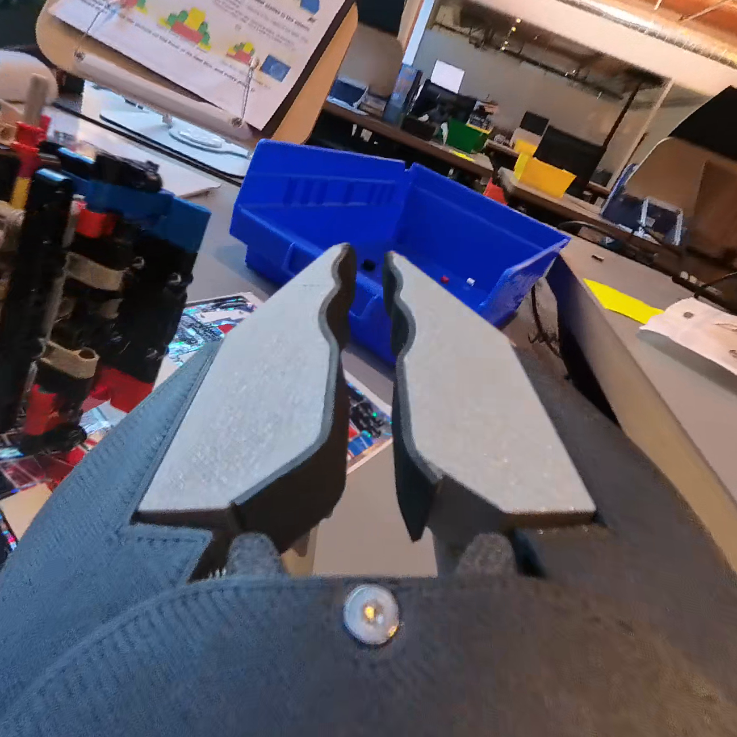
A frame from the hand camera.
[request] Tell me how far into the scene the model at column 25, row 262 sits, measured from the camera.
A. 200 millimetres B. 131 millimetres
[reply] B
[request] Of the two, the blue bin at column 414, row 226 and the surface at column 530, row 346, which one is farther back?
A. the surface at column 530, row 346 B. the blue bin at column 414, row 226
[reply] B
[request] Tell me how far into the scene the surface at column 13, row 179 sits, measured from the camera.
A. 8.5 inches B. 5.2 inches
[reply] B
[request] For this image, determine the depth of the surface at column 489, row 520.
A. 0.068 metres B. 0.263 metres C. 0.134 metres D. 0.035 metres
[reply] A
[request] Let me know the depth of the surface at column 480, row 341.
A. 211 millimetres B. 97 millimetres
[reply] B
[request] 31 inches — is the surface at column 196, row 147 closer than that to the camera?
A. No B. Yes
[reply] B
